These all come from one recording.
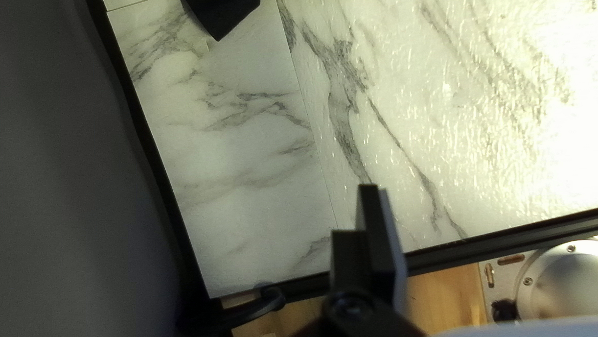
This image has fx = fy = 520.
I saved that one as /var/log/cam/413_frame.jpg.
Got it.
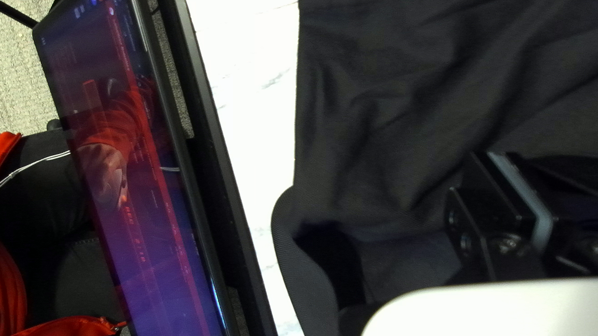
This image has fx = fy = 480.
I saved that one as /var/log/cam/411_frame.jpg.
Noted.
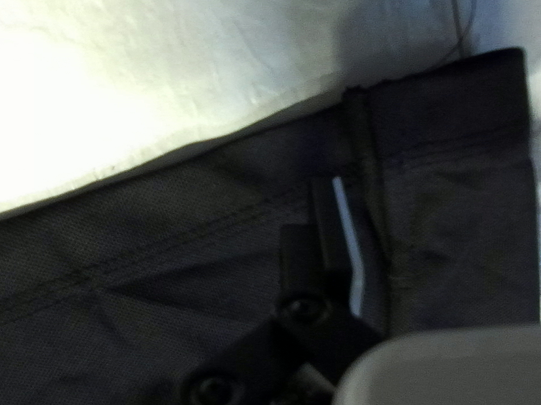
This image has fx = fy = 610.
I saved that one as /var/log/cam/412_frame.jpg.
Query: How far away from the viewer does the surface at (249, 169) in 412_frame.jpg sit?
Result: 15.8 cm
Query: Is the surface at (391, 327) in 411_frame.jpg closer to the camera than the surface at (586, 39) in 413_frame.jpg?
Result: yes
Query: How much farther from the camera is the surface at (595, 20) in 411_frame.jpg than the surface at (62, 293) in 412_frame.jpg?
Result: 6.6 cm
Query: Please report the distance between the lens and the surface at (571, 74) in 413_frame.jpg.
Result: 50.8 cm
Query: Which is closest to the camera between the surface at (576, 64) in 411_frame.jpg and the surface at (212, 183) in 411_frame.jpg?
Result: the surface at (576, 64) in 411_frame.jpg
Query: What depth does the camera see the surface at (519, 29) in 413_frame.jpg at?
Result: 50.1 cm
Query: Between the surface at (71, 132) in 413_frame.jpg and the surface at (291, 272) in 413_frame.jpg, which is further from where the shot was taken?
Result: the surface at (291, 272) in 413_frame.jpg
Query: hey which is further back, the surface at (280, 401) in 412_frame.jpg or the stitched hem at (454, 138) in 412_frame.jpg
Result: the stitched hem at (454, 138) in 412_frame.jpg
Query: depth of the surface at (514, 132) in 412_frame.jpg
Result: 17.2 cm
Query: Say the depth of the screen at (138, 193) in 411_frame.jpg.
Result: 36.1 cm
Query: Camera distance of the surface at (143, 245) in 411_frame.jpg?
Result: 38.8 cm
